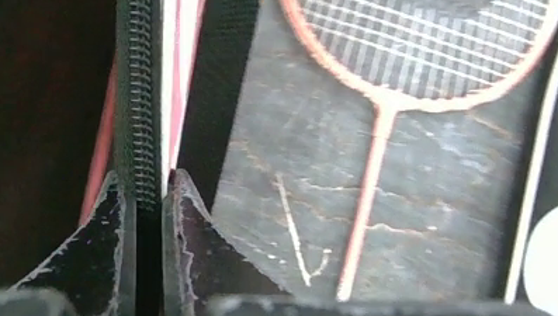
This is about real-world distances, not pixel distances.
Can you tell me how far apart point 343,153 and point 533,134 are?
0.126 meters

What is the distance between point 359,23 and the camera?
1.321ft

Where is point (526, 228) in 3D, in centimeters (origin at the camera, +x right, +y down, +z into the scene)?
(13.9, 3.9, 38.7)

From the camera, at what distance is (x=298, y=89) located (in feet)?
1.285

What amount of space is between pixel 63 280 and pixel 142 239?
0.077 feet

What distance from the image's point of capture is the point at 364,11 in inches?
15.92

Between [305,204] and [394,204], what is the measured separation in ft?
0.186

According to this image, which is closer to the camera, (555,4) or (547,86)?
(547,86)

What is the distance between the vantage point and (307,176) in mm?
388

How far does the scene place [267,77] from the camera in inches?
15.23

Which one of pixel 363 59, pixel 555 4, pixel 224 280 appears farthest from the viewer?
pixel 555 4

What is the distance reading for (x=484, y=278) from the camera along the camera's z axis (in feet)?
1.352

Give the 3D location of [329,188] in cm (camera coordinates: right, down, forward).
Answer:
(2.9, 1.8, 39.1)

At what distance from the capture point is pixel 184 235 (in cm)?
10.0

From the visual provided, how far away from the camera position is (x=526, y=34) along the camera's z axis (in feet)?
1.422

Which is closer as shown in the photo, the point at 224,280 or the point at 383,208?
the point at 224,280

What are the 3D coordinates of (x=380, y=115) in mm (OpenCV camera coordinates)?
(62, -27, 401)

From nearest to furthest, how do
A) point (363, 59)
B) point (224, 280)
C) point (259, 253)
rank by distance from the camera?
point (224, 280) < point (259, 253) < point (363, 59)

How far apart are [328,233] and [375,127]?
7.4 centimetres

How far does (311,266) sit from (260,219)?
41 millimetres

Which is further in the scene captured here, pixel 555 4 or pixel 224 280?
pixel 555 4

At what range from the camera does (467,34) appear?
42.2cm

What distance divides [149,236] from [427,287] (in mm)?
325
